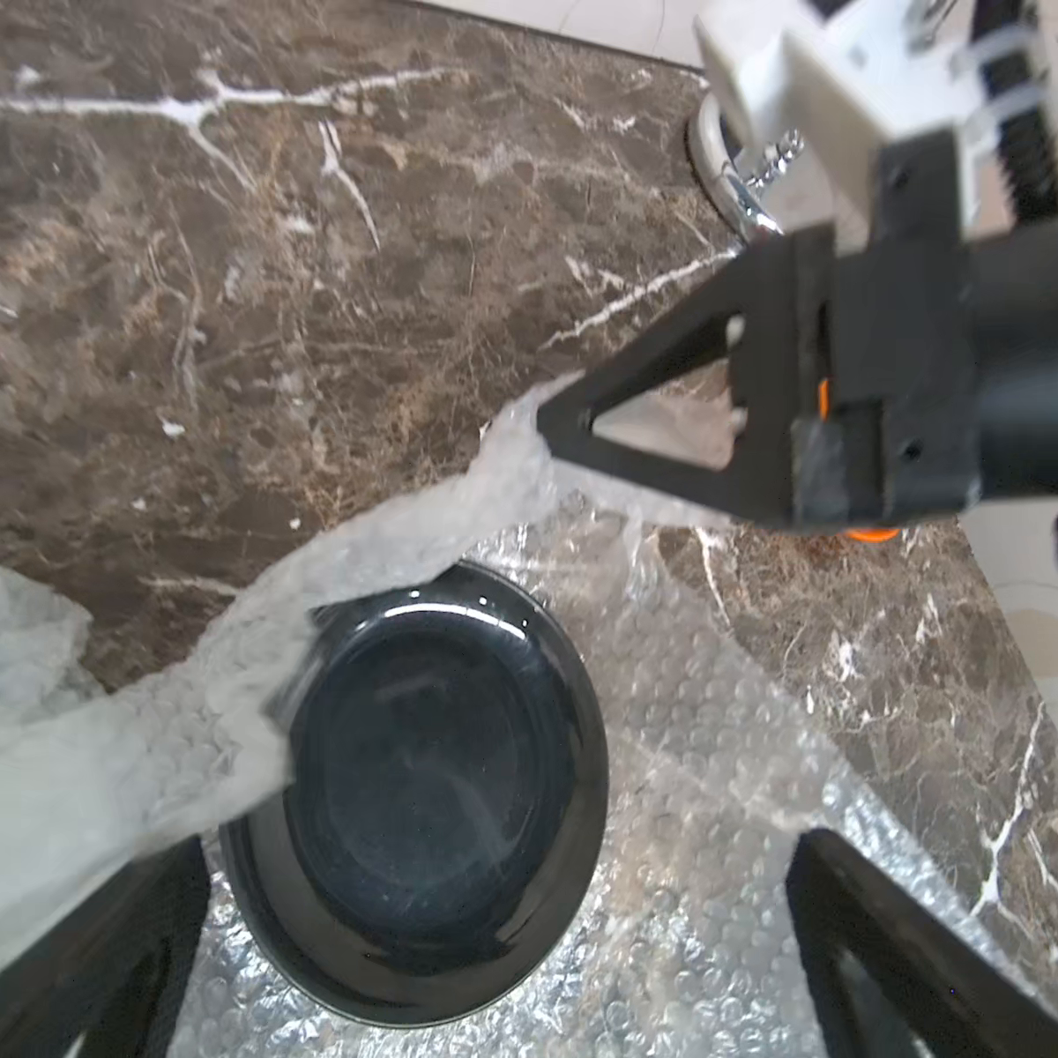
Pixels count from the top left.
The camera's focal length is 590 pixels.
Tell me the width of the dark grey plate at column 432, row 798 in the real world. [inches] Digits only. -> 5.0
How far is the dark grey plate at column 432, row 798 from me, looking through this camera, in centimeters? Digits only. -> 22.8
